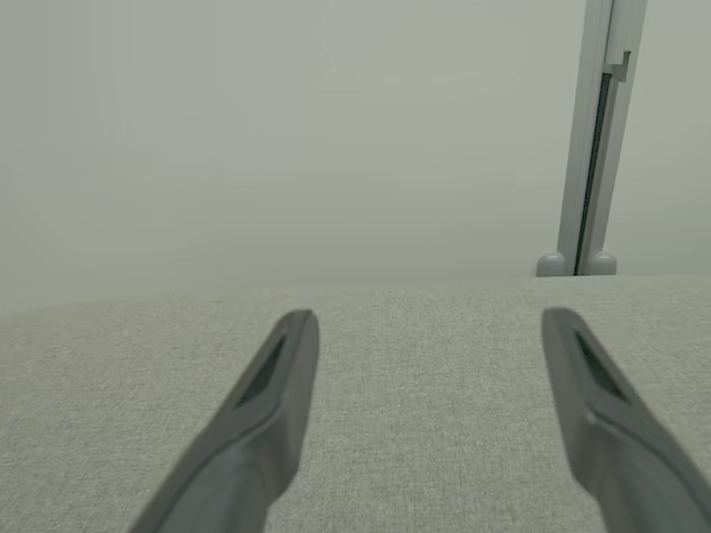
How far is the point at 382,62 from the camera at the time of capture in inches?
26.38

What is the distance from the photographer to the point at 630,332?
341mm

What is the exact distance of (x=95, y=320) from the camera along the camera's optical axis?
0.435 m

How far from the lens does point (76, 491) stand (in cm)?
27.1

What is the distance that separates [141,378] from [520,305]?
251mm

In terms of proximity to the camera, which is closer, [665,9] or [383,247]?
[665,9]

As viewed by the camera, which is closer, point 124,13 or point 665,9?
point 665,9

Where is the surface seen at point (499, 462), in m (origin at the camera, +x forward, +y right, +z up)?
(0.253, 0.067, -0.092)

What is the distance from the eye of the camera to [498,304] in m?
0.398

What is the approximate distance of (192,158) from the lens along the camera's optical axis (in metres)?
0.739

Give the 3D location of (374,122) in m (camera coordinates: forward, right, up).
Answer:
(0.700, 0.026, 0.178)

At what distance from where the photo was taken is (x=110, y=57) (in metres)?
0.694

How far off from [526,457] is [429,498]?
0.168 feet

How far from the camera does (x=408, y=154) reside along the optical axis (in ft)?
2.342

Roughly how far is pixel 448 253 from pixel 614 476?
0.705 metres

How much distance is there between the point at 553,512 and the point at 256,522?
0.190 metres

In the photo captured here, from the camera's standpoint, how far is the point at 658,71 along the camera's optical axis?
63.7 cm

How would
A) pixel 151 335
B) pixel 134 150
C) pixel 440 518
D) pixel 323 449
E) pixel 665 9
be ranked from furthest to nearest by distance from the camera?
1. pixel 134 150
2. pixel 665 9
3. pixel 151 335
4. pixel 323 449
5. pixel 440 518

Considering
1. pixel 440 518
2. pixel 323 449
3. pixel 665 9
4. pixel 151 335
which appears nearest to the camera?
pixel 440 518

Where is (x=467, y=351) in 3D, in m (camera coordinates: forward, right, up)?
(0.341, 0.070, -0.053)

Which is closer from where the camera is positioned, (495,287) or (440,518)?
(440,518)

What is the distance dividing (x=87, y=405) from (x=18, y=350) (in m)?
0.110

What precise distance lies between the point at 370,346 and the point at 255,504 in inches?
11.06
